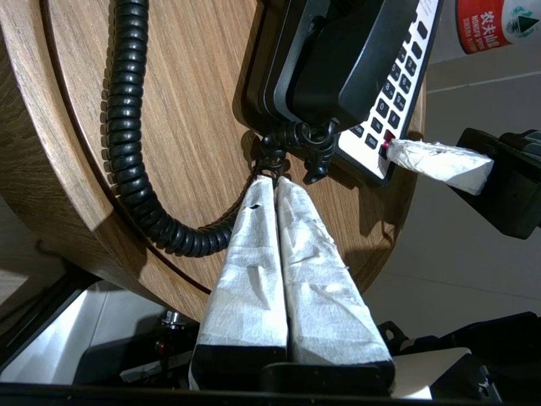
A string stretched from pixel [208, 119] to pixel [515, 273] would measure 953 millimetres.
A string stretched from pixel [249, 40] to pixel [405, 91] would measure 137 millimetres.
A string stretched from pixel [47, 376] to pixel [485, 142] would measure 499 millimetres.
From the lens, pixel [485, 142] is about 288 millimetres away.
Checking pixel [405, 91] against pixel [208, 119], the one with less depth is pixel [208, 119].
In camera coordinates, pixel [515, 273] has a depth of 909 millimetres.
Along the camera's viewing axis, pixel [249, 40] is 226 millimetres out.
